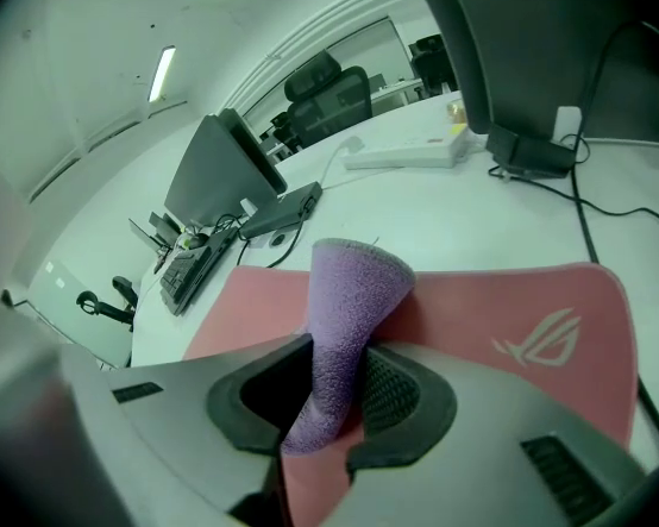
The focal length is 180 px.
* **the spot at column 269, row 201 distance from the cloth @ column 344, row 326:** 382 millimeters
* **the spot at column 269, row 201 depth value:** 392 millimeters
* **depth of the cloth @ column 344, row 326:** 86 millimeters
